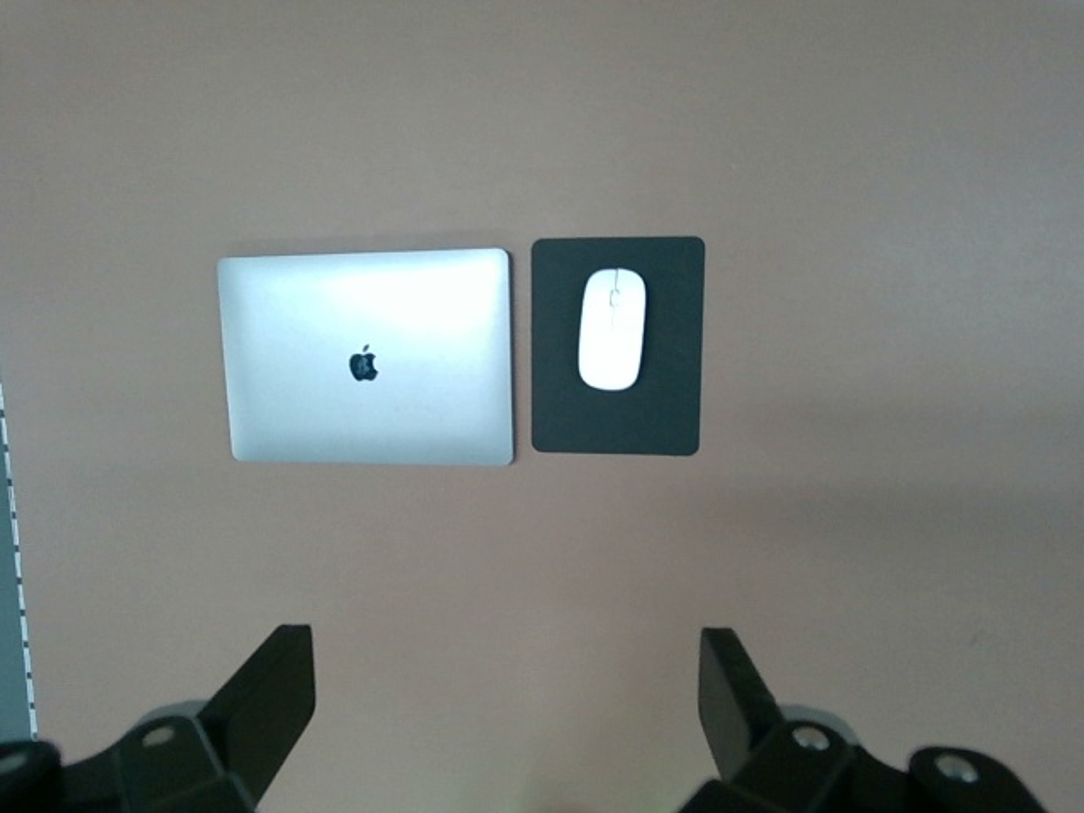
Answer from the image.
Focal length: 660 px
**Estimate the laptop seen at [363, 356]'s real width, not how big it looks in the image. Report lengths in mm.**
around 211 mm

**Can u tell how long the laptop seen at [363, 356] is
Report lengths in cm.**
around 30.1 cm

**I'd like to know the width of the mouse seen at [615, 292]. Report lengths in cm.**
around 5.9 cm

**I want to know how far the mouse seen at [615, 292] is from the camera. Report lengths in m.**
around 0.612 m

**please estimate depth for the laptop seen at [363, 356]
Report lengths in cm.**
around 65.8 cm

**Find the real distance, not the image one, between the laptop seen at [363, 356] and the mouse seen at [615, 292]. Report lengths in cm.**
around 25.8 cm

